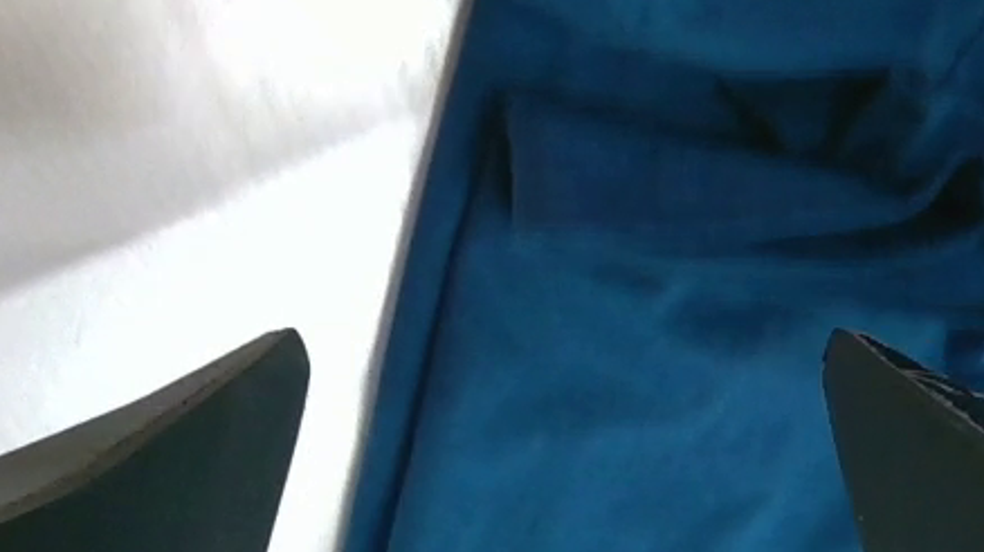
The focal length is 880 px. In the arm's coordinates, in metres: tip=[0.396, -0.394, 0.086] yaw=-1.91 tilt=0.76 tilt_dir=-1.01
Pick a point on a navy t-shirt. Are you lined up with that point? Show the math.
Navy t-shirt: at (746, 146)
Where the gripper would land if lowered straight down: (418, 266)
Error right in the picture ≈ 0.083 m
Error up in the picture ≈ 0.021 m
Picture right, in the arm's axes = (cos(yaw), sin(yaw)) = (cos(-1.91), sin(-1.91)) = (-0.333, -0.943)
Picture up, in the arm's axes = (-sin(yaw), cos(yaw)) = (0.943, -0.333)
Move = error right × picture right + error up × picture up = 0.083 × (-0.333, -0.943) + 0.021 × (0.943, -0.333) = (-0.008, -0.085) m
New position = tip + move = (0.396, -0.394) + (-0.008, -0.085) = (0.388, -0.479) m
Length of the move = √((-0.008)² + (-0.085)²) = 0.085 m
Lined up (within 0.02 m)? 0.085 ≥ 0.02, so no
